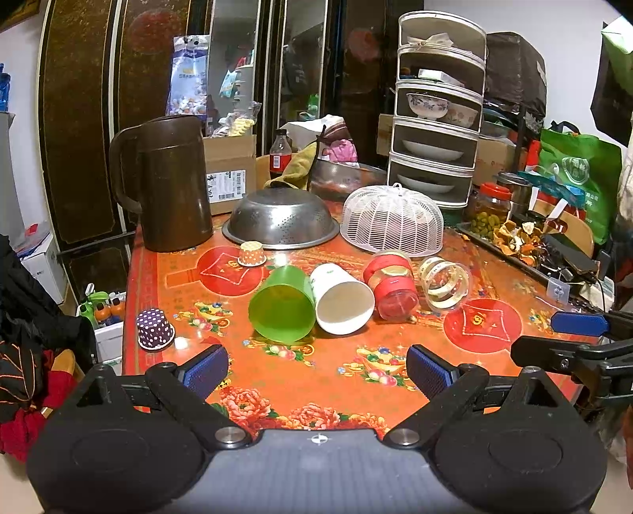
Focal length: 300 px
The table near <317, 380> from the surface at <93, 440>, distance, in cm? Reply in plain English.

A string stretched from the table near <317, 380> to the surface at <93, 440> would measure 26.0 centimeters.

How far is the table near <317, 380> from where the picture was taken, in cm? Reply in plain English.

The depth of the table near <317, 380> is 29.1 centimeters.

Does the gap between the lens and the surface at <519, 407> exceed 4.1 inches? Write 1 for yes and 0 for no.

0

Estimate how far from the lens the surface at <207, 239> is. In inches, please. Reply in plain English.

From where the picture was taken, the surface at <207, 239> is about 22.4 inches away.

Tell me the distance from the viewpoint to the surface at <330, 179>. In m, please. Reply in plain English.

The distance from the camera to the surface at <330, 179> is 0.772 meters.

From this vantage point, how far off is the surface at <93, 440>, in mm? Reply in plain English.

The camera sees the surface at <93, 440> at a depth of 45 millimeters.

